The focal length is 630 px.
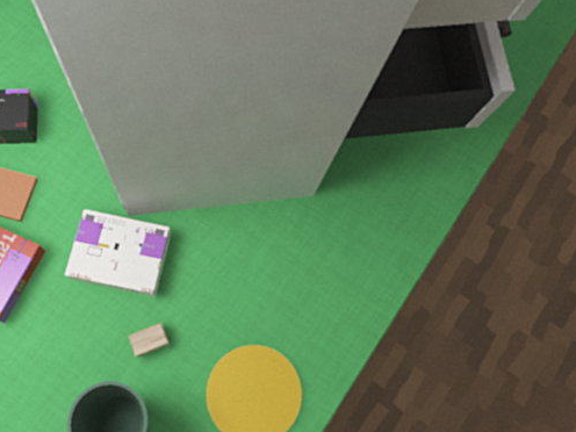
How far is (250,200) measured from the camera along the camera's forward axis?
0.680 metres

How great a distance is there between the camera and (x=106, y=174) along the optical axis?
0.677m

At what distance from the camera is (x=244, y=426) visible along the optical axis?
2.037 ft

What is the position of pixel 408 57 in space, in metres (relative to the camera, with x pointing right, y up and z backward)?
(0.120, 0.159, -0.635)

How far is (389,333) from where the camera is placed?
1.507m

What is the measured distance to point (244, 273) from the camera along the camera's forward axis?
66.7 centimetres

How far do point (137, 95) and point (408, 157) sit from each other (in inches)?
15.58

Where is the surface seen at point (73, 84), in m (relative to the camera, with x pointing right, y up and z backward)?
(-0.132, 0.082, -0.382)

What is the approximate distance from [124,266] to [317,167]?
0.710 feet

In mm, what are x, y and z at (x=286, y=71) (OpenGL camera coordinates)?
(-1, 95, -411)

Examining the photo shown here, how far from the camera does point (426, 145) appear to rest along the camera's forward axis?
0.734 meters

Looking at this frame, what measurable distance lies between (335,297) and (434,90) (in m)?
0.236

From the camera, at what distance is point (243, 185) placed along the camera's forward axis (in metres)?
0.626

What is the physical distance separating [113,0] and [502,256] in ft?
4.738

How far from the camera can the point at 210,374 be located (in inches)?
24.81

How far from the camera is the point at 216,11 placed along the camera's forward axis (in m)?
0.333
